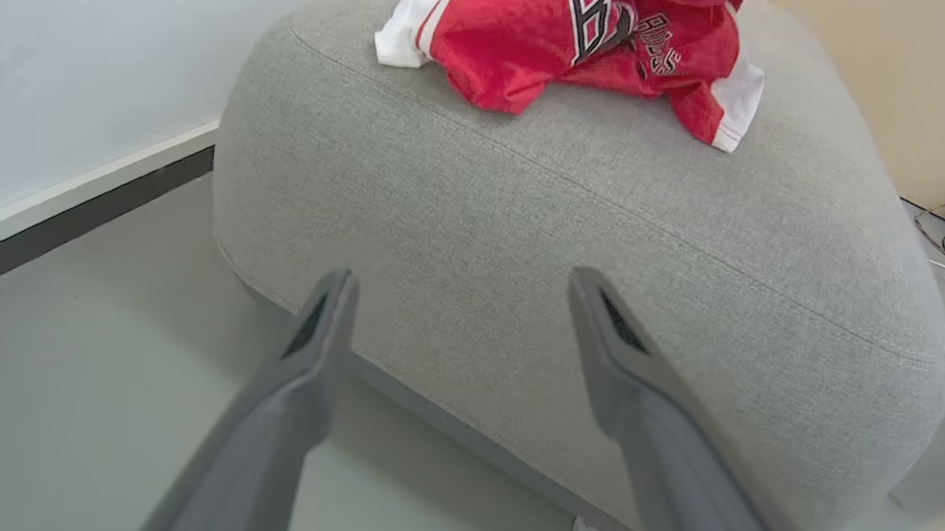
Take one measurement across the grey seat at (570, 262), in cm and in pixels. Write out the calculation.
True span ≈ 54.0 cm
Edge pixels: (220, 242), (932, 284)
Span in pixels = √((932 - 220)² + (284 - 242)²) = 713 px
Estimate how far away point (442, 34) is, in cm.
31.7
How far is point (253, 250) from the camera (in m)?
0.433
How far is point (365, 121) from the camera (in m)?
0.350
